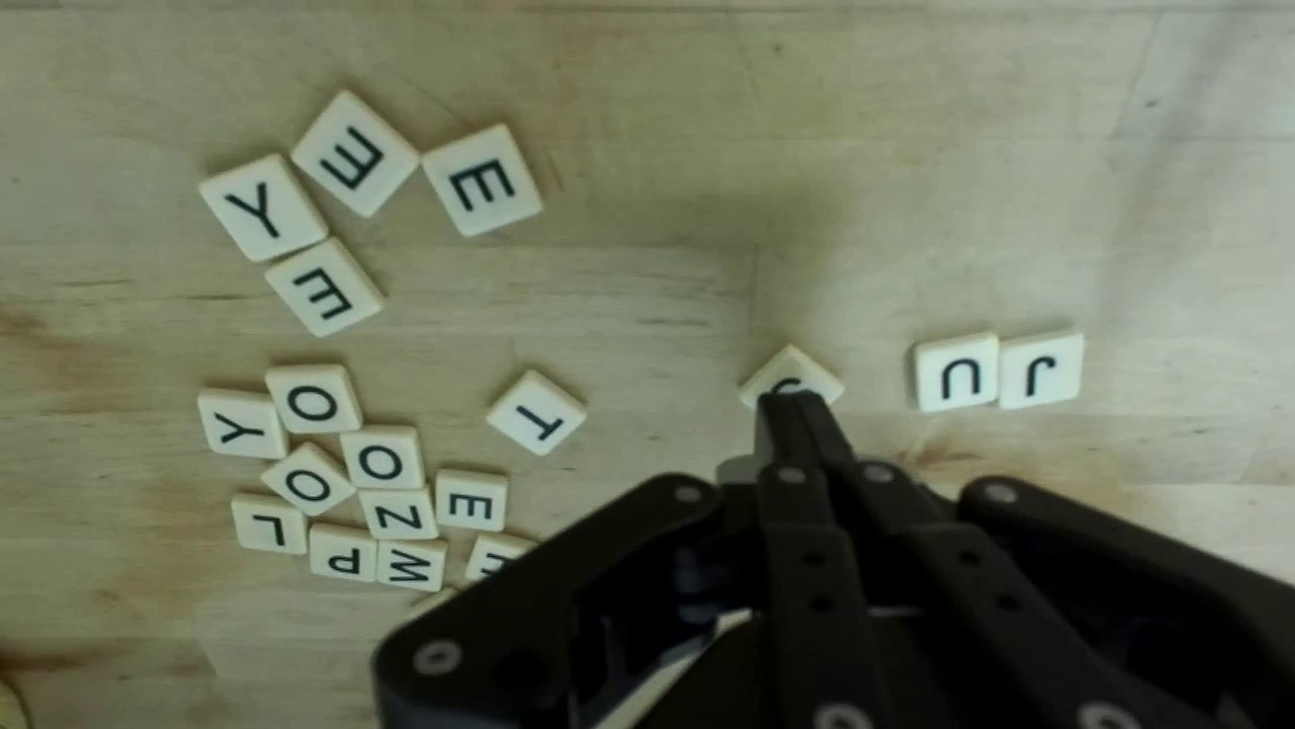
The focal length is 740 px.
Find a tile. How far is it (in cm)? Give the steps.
Location: (479, 173)
Opposite edges: (463, 138), (500, 226)
Apparent size = √((500 - 463)² + (226 - 138)²) = 95 px
Physical size ≈ 1.8 cm
Depth = focal length × physical size / apparent size = 740 × 1.8 / 95 = 14.0 cm
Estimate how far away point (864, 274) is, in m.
0.165
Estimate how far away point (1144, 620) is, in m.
0.101
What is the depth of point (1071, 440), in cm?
19.2
